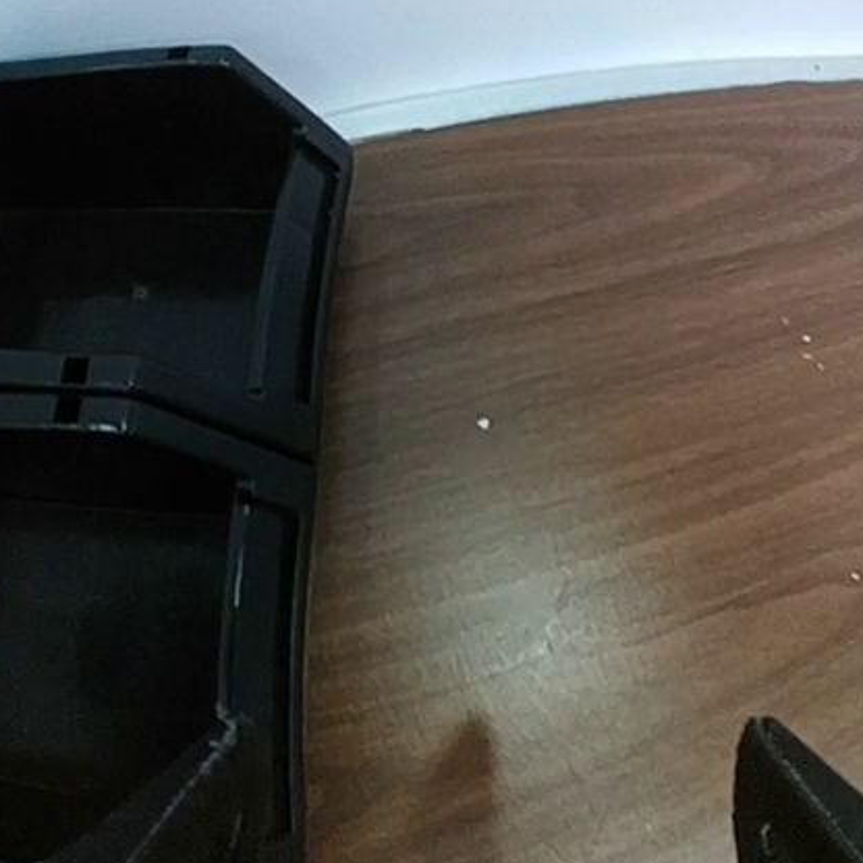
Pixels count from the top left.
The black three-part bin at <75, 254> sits 9.6 inches from the camera.
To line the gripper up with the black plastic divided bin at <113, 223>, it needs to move 6.2 inches to the left.
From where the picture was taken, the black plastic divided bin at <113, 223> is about 9.8 inches away.
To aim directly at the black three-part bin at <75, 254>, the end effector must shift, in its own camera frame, up.
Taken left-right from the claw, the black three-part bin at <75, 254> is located 6.7 inches to the left.
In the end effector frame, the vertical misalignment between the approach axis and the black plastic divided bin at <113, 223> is 1.9 inches up.
